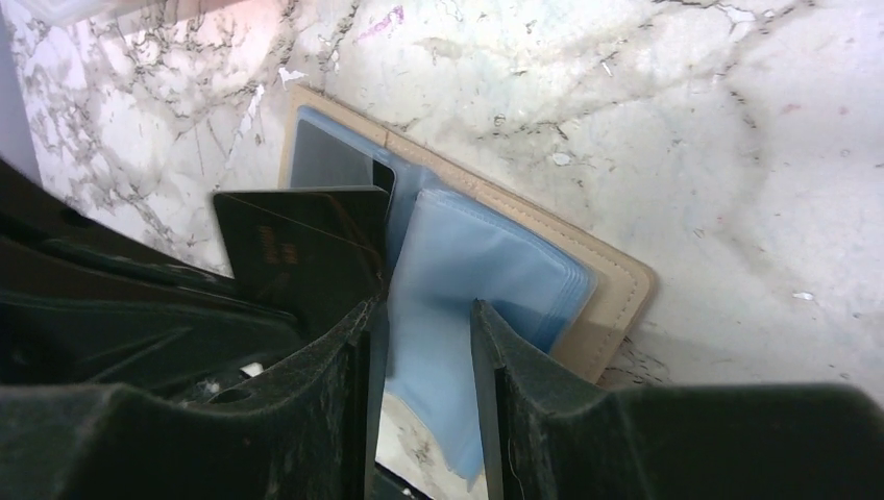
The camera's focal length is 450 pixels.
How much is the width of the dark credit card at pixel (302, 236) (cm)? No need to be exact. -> 5 cm.
